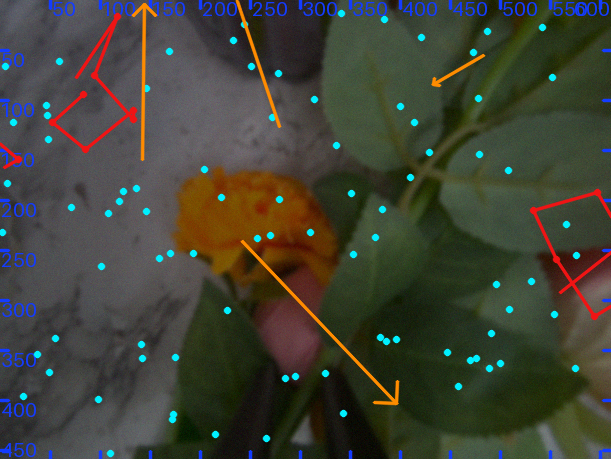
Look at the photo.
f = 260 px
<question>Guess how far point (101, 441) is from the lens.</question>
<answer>12.4 cm</answer>
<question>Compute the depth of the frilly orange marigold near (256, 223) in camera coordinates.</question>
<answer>9.0 cm</answer>
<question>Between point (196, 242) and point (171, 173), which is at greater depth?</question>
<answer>point (171, 173)</answer>
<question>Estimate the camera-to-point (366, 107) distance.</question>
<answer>8.4 cm</answer>
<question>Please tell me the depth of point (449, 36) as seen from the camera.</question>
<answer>8.8 cm</answer>
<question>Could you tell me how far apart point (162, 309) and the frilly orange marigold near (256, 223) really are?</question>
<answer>7.6 cm</answer>
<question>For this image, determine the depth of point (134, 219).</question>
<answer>12.7 cm</answer>
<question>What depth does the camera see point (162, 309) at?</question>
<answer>12.6 cm</answer>
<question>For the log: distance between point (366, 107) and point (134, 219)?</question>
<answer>11.9 cm</answer>
